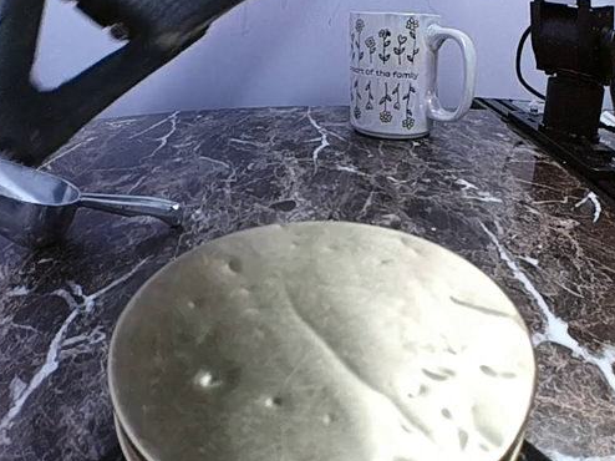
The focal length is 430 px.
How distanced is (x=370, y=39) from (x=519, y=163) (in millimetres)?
171

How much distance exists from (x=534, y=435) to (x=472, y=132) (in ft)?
1.177

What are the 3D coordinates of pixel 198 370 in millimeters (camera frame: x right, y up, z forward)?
(-18, -23, 67)

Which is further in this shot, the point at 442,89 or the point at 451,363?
the point at 442,89

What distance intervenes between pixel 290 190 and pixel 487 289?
0.222m

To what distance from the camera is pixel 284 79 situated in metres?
0.569

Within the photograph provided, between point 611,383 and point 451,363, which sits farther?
point 611,383

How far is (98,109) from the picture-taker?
84mm

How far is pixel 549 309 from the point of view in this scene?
173 millimetres

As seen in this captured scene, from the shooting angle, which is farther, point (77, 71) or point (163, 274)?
point (77, 71)

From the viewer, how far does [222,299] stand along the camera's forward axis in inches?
3.20

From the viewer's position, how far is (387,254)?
0.092m

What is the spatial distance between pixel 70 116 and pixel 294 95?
0.533 meters

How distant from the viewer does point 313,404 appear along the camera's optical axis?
6.2cm

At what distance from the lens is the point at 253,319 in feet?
0.253

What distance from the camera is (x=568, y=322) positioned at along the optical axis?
165 millimetres

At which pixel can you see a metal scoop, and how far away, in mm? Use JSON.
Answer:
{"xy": [15, 198], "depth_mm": 198}

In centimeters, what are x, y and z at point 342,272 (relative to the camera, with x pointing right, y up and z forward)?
(0.7, -0.9, 8.8)
